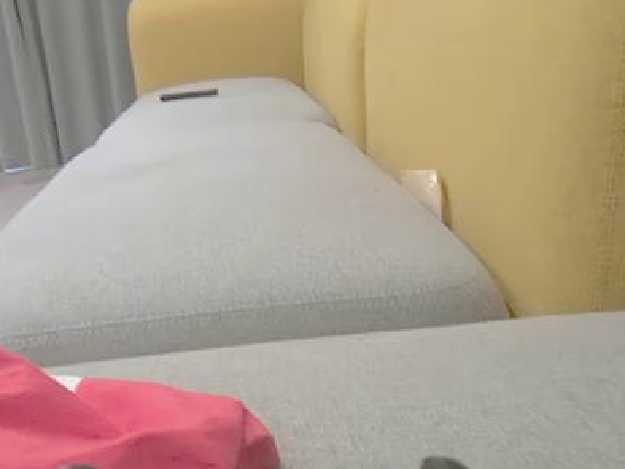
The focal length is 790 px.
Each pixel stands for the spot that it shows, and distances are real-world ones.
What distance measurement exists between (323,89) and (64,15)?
196.0 centimetres

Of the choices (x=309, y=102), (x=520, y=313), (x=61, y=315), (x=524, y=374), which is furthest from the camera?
(x=309, y=102)

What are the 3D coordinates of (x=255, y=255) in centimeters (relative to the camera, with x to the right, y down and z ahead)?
(-5.4, 2.0, 75.0)

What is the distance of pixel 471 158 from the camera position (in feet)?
3.032

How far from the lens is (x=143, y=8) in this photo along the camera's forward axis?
2.990 m

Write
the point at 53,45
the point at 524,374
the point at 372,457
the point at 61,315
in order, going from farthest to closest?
the point at 53,45, the point at 61,315, the point at 524,374, the point at 372,457

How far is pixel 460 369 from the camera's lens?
427 mm

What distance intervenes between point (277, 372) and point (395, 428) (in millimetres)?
97

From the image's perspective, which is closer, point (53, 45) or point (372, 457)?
point (372, 457)

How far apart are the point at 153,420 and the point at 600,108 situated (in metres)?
0.482

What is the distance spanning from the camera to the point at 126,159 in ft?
4.149

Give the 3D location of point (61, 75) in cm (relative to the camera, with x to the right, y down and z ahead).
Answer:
(-116.9, -72.4, 380.9)

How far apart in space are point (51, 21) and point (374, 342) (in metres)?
3.633

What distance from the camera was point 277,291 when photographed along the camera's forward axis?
69.6 centimetres

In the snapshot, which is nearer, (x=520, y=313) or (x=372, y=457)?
(x=372, y=457)

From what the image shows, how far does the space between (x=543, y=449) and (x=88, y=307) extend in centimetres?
46.1

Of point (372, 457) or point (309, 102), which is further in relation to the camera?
point (309, 102)

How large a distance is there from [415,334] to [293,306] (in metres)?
0.193

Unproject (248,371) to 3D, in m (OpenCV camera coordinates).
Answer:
(-0.036, 0.077, 0.442)

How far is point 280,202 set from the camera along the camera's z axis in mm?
914

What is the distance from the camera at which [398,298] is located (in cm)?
70.2

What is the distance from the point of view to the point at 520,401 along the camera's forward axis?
38.2 cm

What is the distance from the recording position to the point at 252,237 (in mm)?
791
